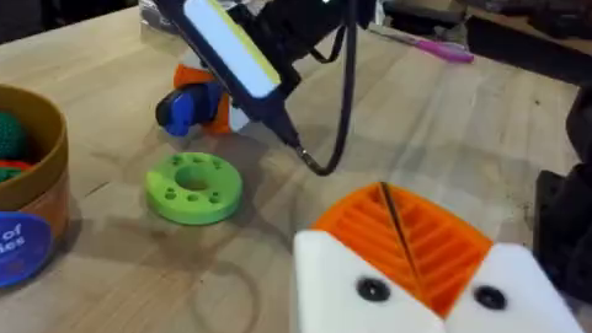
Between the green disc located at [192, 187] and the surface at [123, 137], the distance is 11.4 cm.
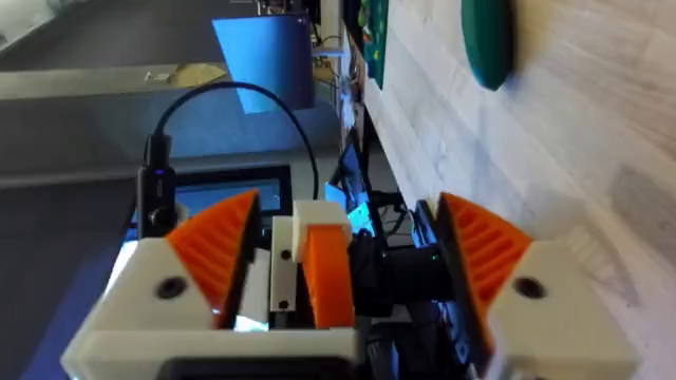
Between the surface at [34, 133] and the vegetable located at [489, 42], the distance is 296.0 cm.
